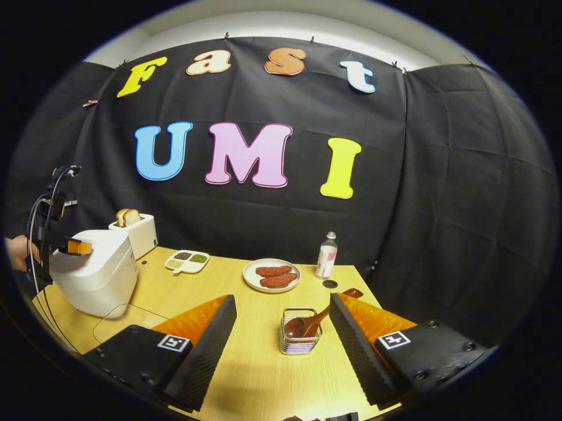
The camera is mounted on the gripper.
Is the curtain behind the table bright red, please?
No, the curtain is black.
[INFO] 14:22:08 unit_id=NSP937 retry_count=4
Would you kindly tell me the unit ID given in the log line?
NSP937
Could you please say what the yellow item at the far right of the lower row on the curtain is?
A letter I
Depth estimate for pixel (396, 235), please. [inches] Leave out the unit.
35.5
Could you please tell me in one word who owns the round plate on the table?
Unknown
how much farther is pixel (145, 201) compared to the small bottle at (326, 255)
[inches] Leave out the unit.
4.6
